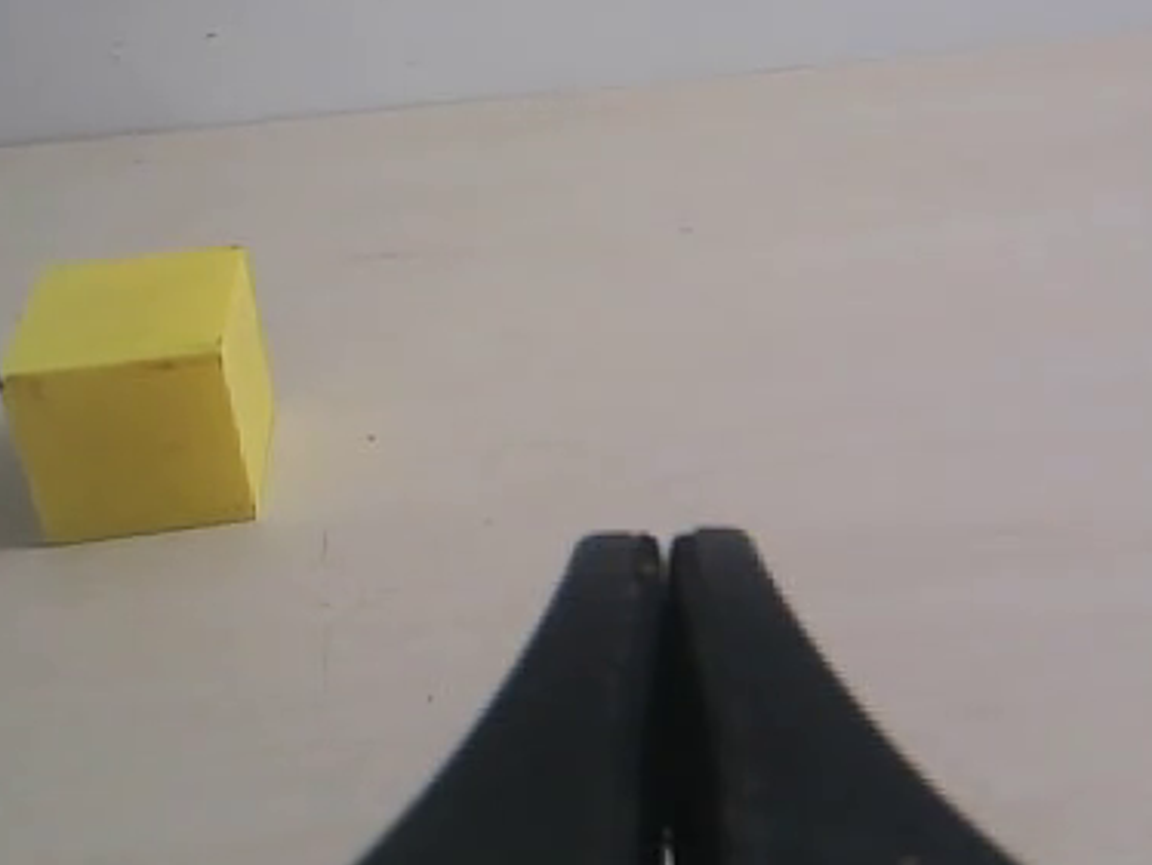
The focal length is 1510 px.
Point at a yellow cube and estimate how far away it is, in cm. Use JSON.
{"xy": [140, 389], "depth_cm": 37.1}
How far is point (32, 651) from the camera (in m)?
0.360
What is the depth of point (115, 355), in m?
0.369
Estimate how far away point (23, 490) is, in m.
0.412
